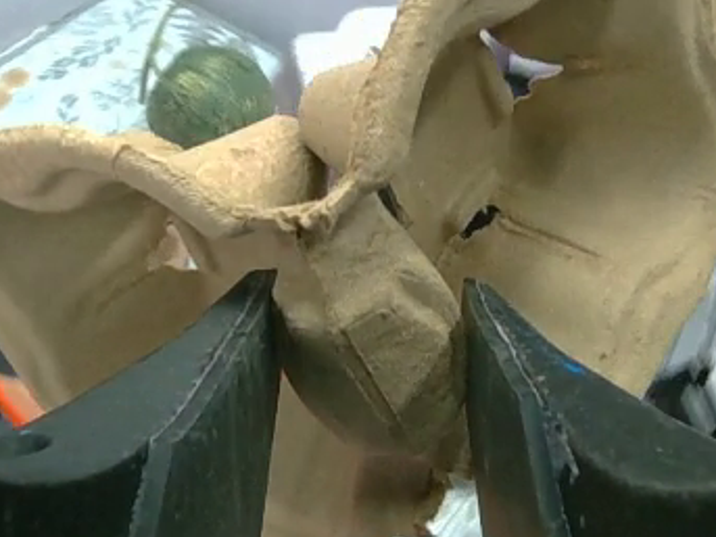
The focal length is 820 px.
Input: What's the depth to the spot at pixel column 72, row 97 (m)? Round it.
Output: Around 0.85 metres.
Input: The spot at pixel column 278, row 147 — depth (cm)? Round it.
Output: Approximately 14 centimetres.
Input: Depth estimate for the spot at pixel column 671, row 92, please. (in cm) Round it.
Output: I'd say 16 centimetres.
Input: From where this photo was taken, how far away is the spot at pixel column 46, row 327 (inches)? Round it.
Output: Roughly 6 inches.
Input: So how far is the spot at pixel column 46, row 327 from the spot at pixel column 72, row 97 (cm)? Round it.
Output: 75 centimetres
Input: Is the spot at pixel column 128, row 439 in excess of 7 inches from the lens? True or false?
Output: False.
